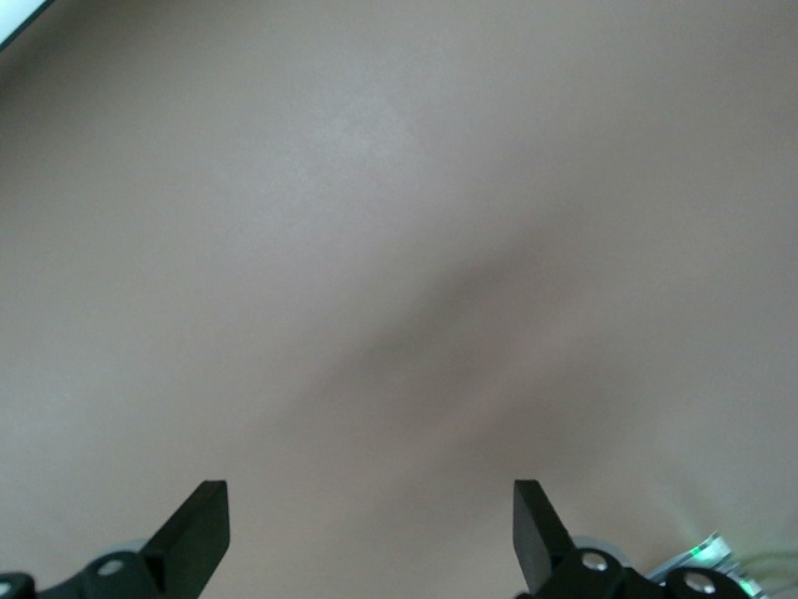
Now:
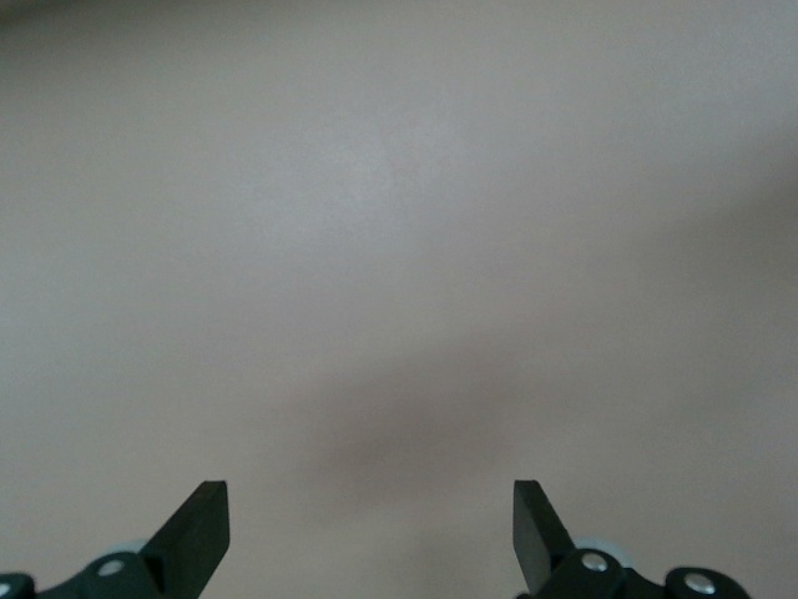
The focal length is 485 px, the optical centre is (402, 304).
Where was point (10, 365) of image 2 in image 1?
[121, 480]
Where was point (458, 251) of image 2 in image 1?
[520, 199]
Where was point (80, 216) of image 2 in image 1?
[121, 314]
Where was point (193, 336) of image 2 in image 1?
[282, 388]
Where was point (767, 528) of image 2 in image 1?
out of view
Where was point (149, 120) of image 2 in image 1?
[146, 188]
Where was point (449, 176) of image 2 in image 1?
[483, 121]
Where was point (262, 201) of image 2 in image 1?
[296, 227]
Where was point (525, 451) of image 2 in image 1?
[656, 376]
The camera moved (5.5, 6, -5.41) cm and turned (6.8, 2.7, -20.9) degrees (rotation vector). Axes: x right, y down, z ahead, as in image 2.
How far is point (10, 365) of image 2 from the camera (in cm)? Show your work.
Same point in image 1: (121, 480)
Lens distortion: small
Without the rotation = (121, 480) rotated by (-6.8, -2.7, 20.9) degrees = (19, 427)
Shift in y = 427 - 365 = 62 px
Pixels from centre = 427 - 304 = 123 px
Depth = (focal length * move down - pixels from centre * move ahead) / shift = (485 * 6 - 123 * (-5.41)) / 62 = (2910 - (-665.43)) / 62 = 3575.43 / 62 = 57.7 cm
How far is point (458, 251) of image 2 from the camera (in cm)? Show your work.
Same point in image 1: (520, 199)
Lens distortion: small
Without the rotation = (520, 199) rotated by (-6.8, -2.7, 20.9) degrees = (514, 301)
Shift in x = 514 - 458 = 56 px
Pixels from centre = 514 - 402 = 112 px
Depth = (focal length * move right - pixels from centre * move ahead) / shift = (485 * 5.5 - 112 * (-5.41)) / 56 = (2667.5 - (-605.92)) / 56 = 3273.42 / 56 = 58.5 cm
